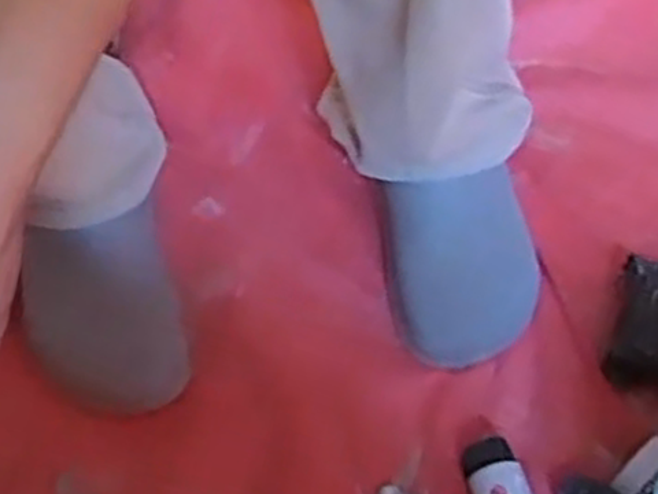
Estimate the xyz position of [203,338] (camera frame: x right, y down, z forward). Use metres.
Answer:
(-0.090, 0.066, 0.729)

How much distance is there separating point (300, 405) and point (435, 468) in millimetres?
102

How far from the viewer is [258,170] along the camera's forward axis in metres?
0.792

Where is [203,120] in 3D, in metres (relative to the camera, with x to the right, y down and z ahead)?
(-0.097, -0.097, 0.796)

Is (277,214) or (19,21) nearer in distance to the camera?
(19,21)

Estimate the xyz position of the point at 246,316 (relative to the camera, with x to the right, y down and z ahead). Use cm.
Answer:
(-6.0, 5.0, 73.8)

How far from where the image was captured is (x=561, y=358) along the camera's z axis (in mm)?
720

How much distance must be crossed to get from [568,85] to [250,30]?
25.6 cm

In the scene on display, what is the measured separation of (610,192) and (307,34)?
0.867ft

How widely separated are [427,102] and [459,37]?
5.4 cm

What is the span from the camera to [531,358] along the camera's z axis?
0.719 meters

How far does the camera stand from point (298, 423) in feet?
2.272

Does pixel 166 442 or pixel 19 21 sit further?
pixel 166 442

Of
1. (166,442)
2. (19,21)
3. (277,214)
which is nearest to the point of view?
(19,21)

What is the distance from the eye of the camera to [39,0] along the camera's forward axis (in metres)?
0.349

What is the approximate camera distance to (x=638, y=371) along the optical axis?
2.290 feet

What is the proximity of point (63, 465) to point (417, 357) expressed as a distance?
0.252 metres

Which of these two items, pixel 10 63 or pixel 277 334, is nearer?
pixel 10 63

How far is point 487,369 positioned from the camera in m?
0.709

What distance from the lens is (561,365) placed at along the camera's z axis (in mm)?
719

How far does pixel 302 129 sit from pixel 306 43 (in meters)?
0.072

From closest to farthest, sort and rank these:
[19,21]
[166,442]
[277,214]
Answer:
[19,21], [166,442], [277,214]

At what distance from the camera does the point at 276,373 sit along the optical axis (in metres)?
0.714
